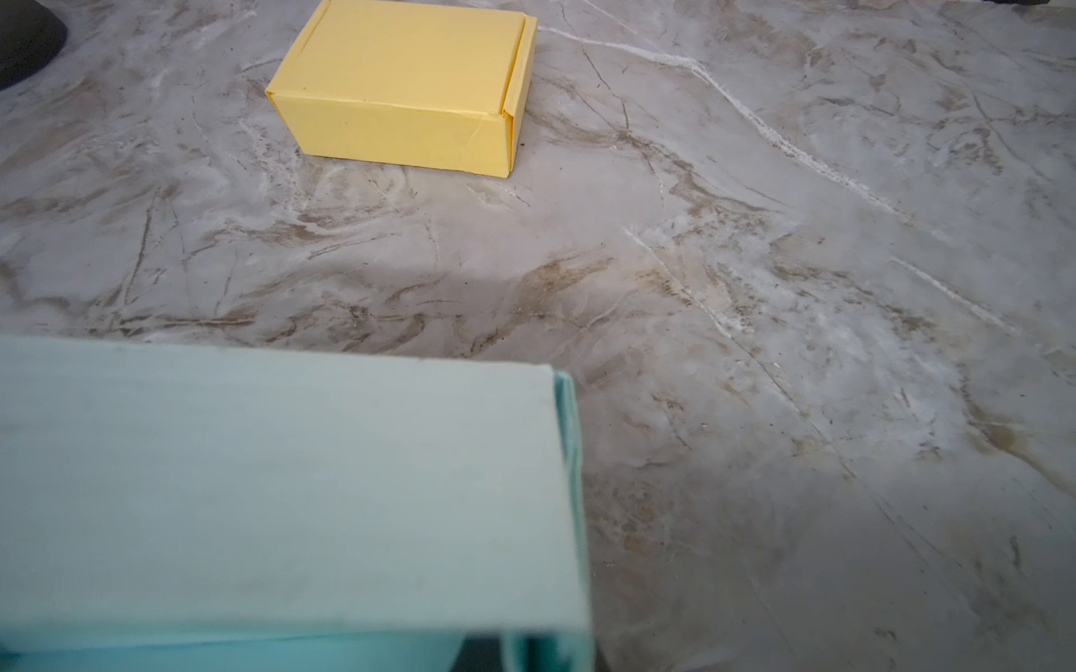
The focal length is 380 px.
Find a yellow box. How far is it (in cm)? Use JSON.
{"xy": [401, 82], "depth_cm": 23.4}
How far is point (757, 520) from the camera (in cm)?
17.1
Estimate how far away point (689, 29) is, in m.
0.33
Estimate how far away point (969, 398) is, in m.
0.19
